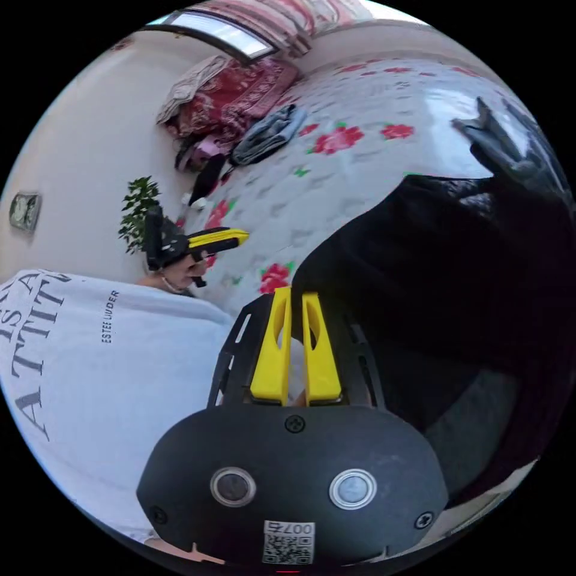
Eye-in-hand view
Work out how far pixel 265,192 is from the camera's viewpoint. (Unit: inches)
17.5

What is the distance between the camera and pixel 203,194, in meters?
0.810

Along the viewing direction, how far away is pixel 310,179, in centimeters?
34.7

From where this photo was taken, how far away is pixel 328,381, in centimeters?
6.3

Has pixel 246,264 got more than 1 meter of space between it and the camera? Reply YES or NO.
NO

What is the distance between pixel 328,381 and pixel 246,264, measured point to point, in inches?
15.6

